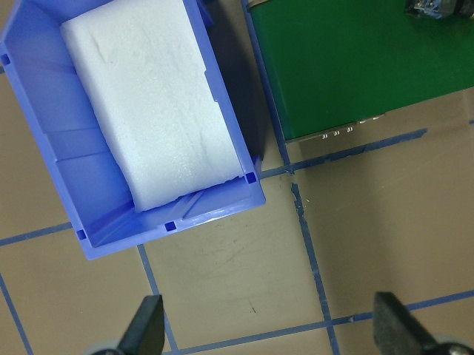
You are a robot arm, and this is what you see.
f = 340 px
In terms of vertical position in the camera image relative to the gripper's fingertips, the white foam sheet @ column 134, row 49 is further up.
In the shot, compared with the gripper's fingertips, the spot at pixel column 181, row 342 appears lower.
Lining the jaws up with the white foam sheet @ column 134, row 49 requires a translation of 14.4 centimetres left and 18.6 centimetres up.
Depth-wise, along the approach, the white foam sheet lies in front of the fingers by 28.7 centimetres.
